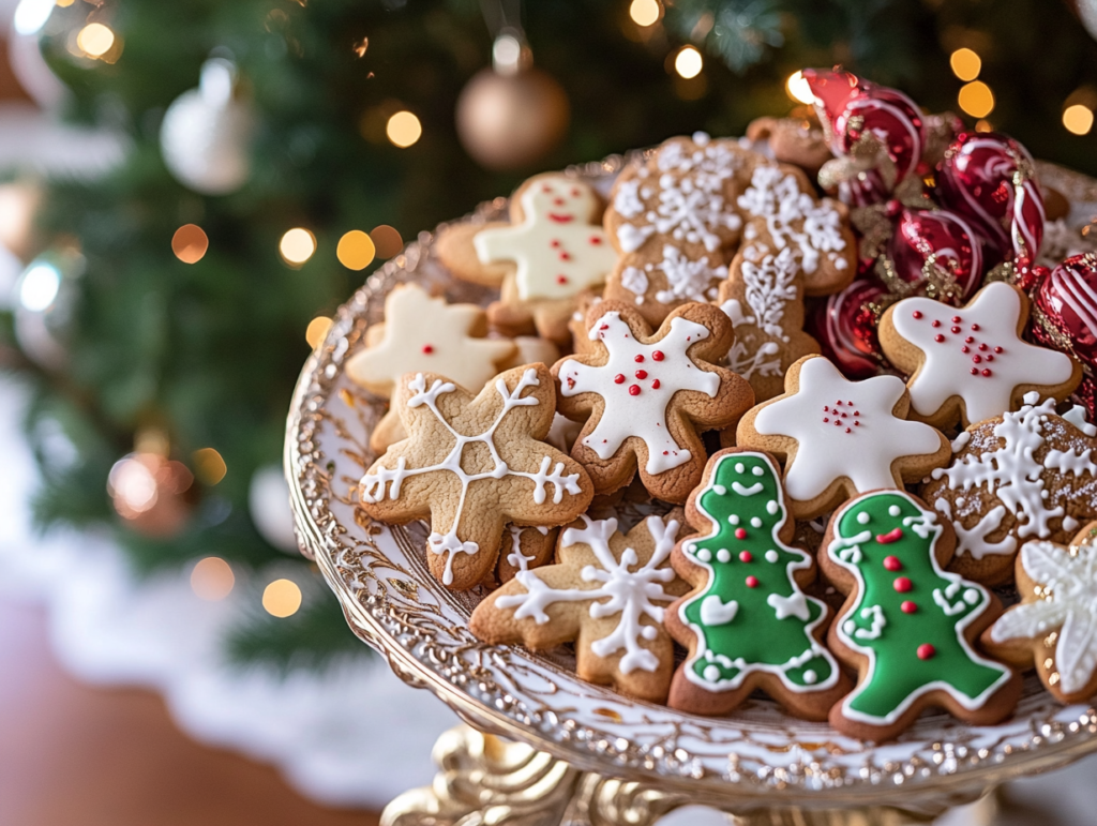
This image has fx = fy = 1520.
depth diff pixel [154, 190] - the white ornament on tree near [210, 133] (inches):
5
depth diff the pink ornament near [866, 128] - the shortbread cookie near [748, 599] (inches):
3
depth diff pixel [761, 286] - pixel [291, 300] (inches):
-12
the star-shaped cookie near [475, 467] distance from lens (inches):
22
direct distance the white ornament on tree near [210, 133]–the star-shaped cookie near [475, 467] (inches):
13
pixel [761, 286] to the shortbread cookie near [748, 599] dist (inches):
6
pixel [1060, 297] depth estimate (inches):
23
